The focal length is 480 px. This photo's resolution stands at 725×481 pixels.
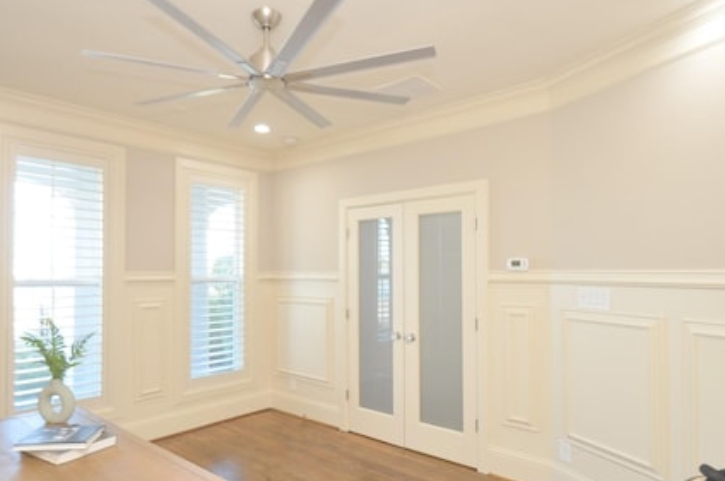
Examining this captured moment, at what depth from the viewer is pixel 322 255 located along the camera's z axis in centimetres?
476

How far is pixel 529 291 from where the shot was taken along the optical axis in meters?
3.50

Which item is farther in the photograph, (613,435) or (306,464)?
(306,464)

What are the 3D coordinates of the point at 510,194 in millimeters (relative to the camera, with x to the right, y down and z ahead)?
(1070, -335, 3622)

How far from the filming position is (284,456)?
3779 mm

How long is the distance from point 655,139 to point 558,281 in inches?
41.1

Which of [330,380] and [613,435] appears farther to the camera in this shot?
[330,380]

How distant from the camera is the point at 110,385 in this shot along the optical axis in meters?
3.72

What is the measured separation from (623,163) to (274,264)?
11.2 feet

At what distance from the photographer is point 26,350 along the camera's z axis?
325 centimetres

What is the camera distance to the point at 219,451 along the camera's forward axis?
150 inches

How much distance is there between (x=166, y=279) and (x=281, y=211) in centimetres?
148

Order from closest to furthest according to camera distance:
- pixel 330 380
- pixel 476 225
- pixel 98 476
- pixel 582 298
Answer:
pixel 98 476
pixel 582 298
pixel 476 225
pixel 330 380

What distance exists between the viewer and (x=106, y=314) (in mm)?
3740

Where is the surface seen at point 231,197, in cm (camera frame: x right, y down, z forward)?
(-137, -44, 483)

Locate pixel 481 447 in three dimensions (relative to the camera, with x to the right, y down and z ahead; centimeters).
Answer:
(87, 155, 362)

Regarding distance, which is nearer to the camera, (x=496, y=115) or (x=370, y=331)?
(x=496, y=115)

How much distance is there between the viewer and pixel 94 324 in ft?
12.1

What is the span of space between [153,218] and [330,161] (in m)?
1.77

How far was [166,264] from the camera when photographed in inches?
165

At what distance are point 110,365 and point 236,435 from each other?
1276 mm

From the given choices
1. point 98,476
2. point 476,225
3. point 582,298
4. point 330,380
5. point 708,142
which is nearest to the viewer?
point 98,476

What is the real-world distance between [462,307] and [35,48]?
3362 millimetres
